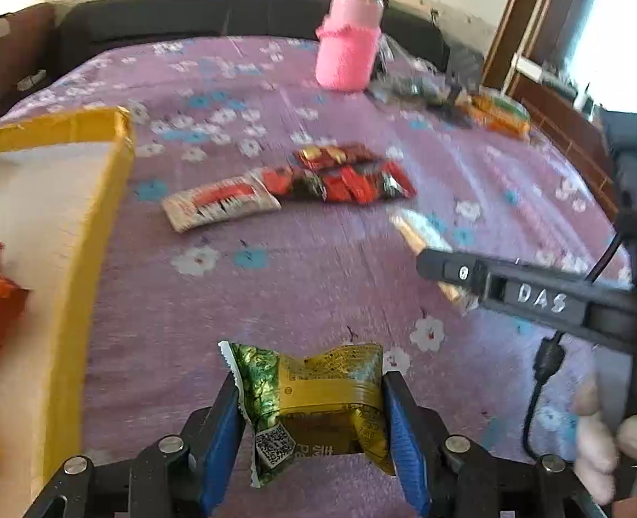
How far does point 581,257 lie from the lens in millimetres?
284

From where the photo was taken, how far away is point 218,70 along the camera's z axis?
0.424 m

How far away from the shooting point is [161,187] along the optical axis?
8.89 inches

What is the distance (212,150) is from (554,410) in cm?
32.4

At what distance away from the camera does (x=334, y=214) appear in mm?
239

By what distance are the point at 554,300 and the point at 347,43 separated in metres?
0.407

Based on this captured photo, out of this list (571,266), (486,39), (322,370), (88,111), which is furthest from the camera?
(486,39)

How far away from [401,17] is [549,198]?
4.335ft

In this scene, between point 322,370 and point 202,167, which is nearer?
point 322,370

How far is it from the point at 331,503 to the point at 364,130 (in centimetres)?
34.0

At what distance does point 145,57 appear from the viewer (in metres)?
0.456

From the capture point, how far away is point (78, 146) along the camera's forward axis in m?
0.228

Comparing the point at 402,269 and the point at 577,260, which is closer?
the point at 402,269

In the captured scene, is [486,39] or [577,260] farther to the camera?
[486,39]

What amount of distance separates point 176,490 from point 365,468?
0.096 m

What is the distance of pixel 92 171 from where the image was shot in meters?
0.220

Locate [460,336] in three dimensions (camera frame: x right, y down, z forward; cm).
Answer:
(8.6, 4.6, 18.9)

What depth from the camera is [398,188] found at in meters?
0.272

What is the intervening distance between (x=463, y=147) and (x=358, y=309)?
0.307 m

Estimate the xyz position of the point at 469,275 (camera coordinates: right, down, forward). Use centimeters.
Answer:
(7.4, 0.7, 15.4)

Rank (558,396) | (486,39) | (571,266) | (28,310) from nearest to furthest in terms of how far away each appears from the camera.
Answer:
(28,310) < (558,396) < (571,266) < (486,39)

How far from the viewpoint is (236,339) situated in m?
0.160

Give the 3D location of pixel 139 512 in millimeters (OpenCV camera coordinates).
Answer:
(-36, 49, 46)
